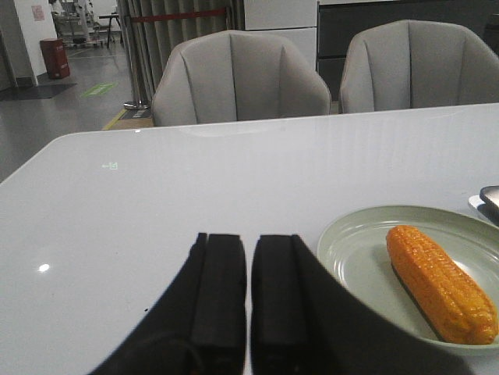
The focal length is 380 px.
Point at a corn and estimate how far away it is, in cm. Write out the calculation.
Position in the image: (456, 306)
Endpoints: (390, 229), (487, 343)
Span in pixels = √((487 − 390)² + (343 − 229)²) = 150 px
Actual span ≈ 12.3 cm
Depth = focal length × actual span ÷ span in pixels = 380 × 12.3 ÷ 150 = 31.2 cm
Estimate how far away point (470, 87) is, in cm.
108.8
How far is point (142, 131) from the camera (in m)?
0.841
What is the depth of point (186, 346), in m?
0.069
